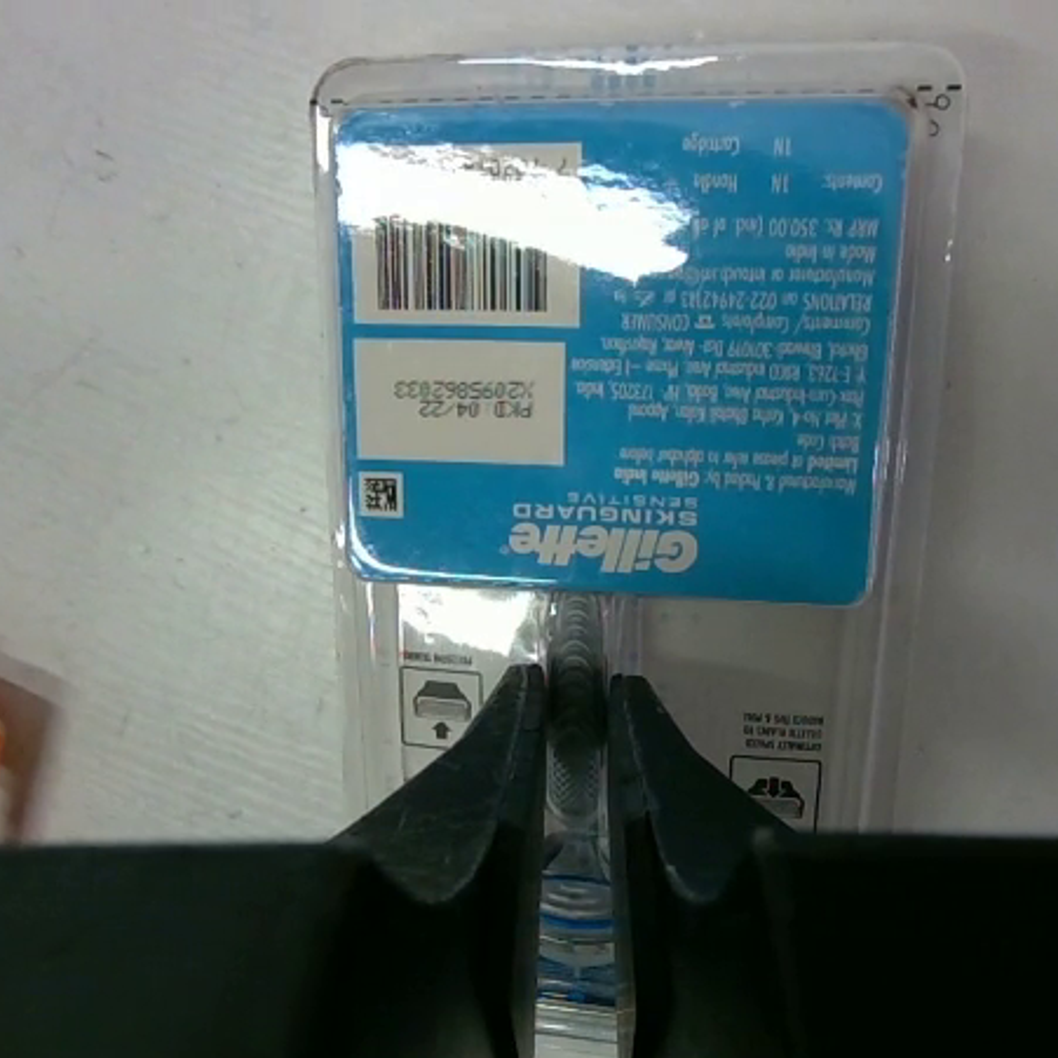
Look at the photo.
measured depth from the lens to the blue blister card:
126 mm.
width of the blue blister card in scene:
77 mm.
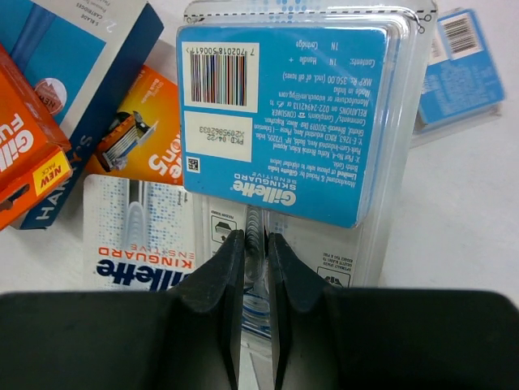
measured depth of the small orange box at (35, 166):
208 mm.
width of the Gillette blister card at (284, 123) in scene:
80 mm.
